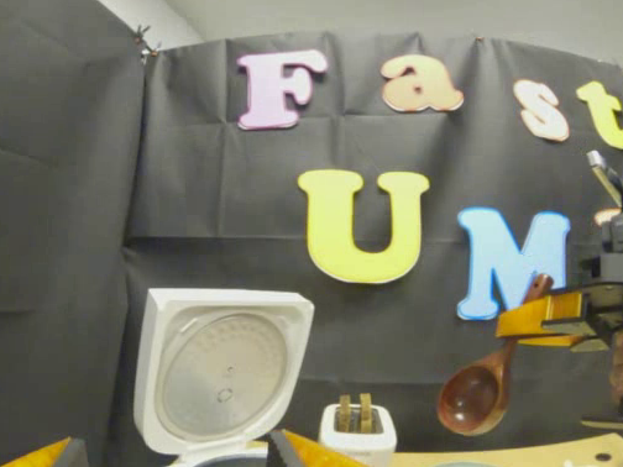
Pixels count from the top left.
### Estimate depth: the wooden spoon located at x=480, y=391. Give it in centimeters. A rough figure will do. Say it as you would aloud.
Thirty-six centimetres.

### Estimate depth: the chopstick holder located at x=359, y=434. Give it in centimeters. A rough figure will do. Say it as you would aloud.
Fifty-eight centimetres.

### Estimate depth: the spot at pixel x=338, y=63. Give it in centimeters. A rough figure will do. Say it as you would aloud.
One hundred twenty-six centimetres.

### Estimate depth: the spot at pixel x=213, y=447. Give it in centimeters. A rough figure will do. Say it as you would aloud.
Fifty centimetres.

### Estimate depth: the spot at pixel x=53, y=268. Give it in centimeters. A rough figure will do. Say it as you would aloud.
Eighty-three centimetres.

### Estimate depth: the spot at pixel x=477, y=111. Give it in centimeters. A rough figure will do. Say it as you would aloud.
One hundred fifteen centimetres.

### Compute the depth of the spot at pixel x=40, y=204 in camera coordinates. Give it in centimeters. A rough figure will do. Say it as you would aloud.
Eighty centimetres.

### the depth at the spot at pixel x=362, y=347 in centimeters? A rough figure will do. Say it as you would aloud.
One hundred one centimetres.

